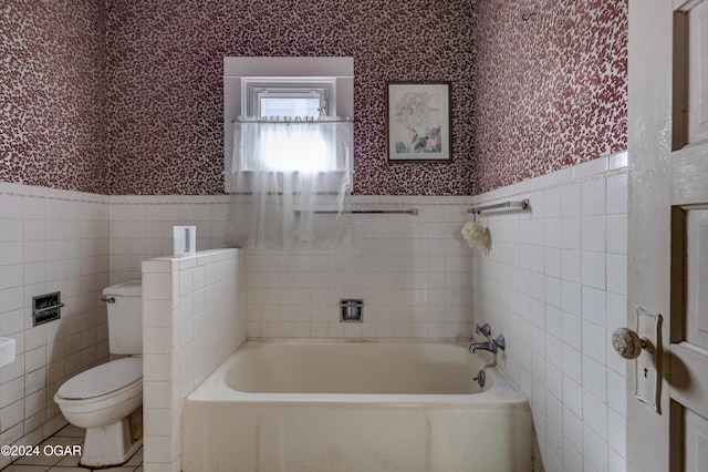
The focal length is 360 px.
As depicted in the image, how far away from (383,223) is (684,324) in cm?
196

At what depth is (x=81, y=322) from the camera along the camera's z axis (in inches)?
91.2

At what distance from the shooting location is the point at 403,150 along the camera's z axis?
254 cm

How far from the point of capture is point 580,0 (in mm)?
1319

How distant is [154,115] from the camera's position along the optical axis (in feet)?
8.44

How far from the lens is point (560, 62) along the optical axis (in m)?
1.45

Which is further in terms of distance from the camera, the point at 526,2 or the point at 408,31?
the point at 408,31

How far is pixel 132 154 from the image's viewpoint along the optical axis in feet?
8.48

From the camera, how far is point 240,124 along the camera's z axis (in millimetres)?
2430

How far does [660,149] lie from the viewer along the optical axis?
0.69 meters

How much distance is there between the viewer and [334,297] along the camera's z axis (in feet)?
8.41

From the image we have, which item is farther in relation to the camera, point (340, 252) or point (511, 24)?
point (340, 252)

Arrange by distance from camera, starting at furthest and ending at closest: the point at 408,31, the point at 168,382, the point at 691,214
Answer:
1. the point at 408,31
2. the point at 168,382
3. the point at 691,214

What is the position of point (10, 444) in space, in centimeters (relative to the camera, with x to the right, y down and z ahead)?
(-174, 105, 184)

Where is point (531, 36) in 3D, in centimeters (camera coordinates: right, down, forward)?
(83, -93, 170)

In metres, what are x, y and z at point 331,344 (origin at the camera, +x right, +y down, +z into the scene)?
(-0.16, 0.74, 2.50)

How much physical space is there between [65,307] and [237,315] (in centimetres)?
100

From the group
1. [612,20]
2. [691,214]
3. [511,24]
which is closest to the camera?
[691,214]

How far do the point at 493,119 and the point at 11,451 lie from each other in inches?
124

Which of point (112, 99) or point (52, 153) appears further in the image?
point (112, 99)

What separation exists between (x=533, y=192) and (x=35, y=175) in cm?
260

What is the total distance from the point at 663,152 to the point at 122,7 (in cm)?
323

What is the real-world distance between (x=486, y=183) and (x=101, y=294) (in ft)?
8.77
